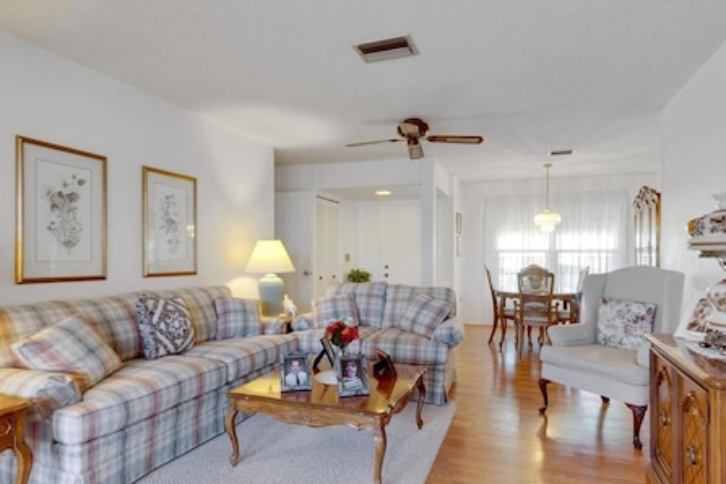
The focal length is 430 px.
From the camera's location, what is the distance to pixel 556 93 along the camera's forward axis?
3468 mm

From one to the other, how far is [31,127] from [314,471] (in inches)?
106

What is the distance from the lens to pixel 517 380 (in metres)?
3.98

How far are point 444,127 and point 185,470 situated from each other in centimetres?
362

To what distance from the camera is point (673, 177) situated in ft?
11.1

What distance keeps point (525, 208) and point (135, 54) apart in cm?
592

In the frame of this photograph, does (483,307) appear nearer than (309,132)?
No

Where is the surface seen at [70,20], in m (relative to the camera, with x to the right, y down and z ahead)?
(-1.60, -1.21, 2.48)

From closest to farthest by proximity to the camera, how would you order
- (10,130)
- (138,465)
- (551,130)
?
(138,465) < (10,130) < (551,130)

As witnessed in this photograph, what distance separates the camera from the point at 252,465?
2386 millimetres

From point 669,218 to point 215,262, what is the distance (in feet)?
13.1

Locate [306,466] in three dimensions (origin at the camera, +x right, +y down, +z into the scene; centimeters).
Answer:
(-32, 127, 236)

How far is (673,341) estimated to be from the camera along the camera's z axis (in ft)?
6.47

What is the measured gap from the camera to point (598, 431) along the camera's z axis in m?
2.82

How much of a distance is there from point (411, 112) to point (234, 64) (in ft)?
5.24

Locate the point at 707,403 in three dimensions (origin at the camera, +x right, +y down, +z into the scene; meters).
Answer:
(1.21, 0.57, 1.45)

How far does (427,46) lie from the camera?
8.90 ft

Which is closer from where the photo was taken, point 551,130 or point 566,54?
point 566,54

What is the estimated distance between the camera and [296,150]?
5.27 metres

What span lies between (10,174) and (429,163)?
408 cm

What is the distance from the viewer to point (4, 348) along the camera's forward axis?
2264 millimetres

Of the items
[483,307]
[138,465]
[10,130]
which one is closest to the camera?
[138,465]

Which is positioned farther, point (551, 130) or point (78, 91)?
point (551, 130)
